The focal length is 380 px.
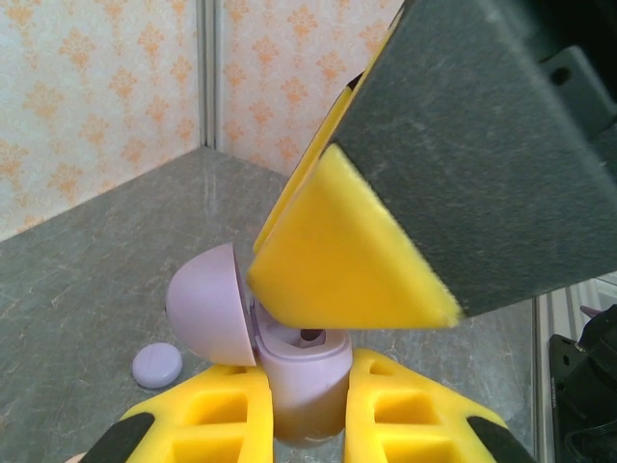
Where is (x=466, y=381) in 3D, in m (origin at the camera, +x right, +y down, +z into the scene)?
(0.191, 0.175, 0.443)

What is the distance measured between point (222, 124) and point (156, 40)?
23.2cm

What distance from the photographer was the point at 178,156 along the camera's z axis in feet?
2.73

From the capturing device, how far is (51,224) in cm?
57.3

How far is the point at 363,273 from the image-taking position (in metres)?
0.06

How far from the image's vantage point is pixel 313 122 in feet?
2.51

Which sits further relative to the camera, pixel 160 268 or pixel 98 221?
pixel 98 221

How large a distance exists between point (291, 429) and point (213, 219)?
582mm

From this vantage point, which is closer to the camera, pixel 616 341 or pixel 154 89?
pixel 616 341

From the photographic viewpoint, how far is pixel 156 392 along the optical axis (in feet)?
1.26

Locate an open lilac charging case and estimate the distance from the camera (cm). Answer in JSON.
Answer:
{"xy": [301, 370], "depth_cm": 7.3}

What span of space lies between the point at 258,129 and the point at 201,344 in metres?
0.80

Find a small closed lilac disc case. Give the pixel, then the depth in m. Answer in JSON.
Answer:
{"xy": [156, 365], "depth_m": 0.386}

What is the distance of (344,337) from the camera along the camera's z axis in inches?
3.12

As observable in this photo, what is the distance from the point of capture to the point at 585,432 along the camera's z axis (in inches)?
15.76

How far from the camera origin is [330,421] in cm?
7.7

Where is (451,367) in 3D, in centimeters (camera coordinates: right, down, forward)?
(17.9, 16.4, 45.7)

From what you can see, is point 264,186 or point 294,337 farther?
point 264,186

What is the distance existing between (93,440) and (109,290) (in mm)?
191
